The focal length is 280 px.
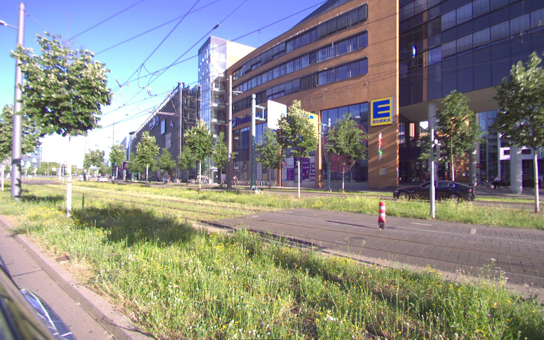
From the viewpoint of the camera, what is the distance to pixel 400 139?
125 ft

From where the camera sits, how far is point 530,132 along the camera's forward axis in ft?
37.5

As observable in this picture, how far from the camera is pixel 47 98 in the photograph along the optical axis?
7.85 meters

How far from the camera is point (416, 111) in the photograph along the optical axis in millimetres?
36897

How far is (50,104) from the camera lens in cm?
839

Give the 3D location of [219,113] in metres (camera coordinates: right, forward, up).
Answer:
(-10.64, 62.35, 11.97)

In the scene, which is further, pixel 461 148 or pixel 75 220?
pixel 461 148

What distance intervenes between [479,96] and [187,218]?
33.0m

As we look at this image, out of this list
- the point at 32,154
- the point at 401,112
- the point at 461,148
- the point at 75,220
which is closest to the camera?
the point at 75,220

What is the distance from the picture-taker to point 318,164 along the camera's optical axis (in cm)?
3842

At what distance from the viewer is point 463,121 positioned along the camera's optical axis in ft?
70.6

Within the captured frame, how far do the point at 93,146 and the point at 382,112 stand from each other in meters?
46.3

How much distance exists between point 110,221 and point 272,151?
26718mm

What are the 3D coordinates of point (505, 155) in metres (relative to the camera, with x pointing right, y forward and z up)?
(66.28, 78.79, 3.74)

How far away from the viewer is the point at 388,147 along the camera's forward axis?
32104 mm

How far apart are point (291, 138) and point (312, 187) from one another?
22863 millimetres

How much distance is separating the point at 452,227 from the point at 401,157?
98.1ft

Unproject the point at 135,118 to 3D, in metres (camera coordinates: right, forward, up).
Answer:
(-9.43, 20.12, 3.52)

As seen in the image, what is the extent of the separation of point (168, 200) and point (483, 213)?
1739cm

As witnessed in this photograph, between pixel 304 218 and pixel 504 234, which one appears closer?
pixel 504 234

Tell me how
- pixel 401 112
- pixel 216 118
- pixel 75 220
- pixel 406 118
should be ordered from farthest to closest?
pixel 216 118, pixel 406 118, pixel 401 112, pixel 75 220

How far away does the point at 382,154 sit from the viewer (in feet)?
107

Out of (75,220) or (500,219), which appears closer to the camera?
(75,220)
